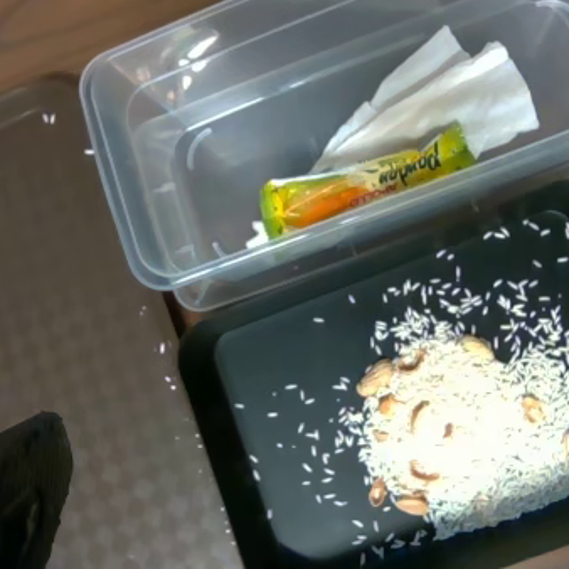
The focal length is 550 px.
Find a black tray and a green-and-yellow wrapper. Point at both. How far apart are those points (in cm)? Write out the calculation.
Black tray: pixel (287, 339), depth ≈ 35.5 cm
Green-and-yellow wrapper: pixel (305, 199), depth ≈ 32.9 cm
Gap in the image plane ≈ 8.9 cm
Depth gap = 35.5 - 32.9 = 2.6 cm
Straight-line distance = √(gap in the image plane² + depth gap²) = √(8.9² + 2.6²) = 9.3 cm
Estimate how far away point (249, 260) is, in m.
0.294
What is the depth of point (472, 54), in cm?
36.4
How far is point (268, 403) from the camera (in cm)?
35.1
